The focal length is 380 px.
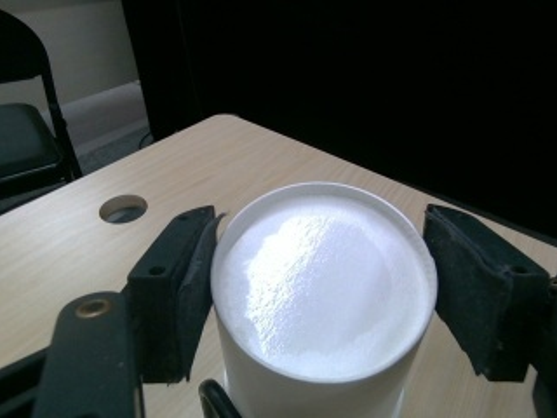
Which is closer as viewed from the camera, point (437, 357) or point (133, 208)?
point (437, 357)

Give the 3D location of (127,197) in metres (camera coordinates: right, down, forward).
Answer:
(-0.170, -0.013, 0.428)

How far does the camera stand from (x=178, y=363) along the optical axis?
0.239 feet

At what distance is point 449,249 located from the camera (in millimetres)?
87

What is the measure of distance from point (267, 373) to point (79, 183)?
438mm

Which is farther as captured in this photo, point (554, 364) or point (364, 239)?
point (364, 239)

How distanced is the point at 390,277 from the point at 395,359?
19mm

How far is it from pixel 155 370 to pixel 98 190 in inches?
16.04

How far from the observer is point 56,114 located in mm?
909

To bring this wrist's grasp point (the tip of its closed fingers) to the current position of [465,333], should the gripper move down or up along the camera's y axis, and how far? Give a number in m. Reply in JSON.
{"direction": "down", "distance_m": 0.020}

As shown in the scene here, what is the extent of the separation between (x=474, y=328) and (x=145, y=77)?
1457mm

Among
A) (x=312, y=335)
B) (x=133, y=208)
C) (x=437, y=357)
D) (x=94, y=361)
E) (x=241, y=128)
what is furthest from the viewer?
(x=241, y=128)

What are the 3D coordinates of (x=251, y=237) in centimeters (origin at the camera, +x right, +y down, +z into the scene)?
(-0.7, 0.7, 9.3)

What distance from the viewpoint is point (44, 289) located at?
324 mm

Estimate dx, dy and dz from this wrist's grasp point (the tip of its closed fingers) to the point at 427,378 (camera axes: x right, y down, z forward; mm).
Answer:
(102, 121, 170)

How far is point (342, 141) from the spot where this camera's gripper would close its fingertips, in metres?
1.046

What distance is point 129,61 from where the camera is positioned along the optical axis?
1659mm

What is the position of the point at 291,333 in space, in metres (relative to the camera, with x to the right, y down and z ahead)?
(0.003, 0.026, 0.079)

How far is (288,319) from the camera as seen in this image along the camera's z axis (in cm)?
8.1

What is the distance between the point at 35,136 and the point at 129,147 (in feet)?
2.708

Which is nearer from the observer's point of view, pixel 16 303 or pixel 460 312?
pixel 460 312

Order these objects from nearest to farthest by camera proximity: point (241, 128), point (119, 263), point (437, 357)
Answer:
point (437, 357) → point (119, 263) → point (241, 128)

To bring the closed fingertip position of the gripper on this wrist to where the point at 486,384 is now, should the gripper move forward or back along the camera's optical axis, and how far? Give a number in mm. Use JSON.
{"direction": "forward", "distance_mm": 169}

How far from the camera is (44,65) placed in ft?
2.609

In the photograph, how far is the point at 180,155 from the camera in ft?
1.643

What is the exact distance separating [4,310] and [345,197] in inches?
12.92

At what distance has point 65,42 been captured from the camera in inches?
55.49
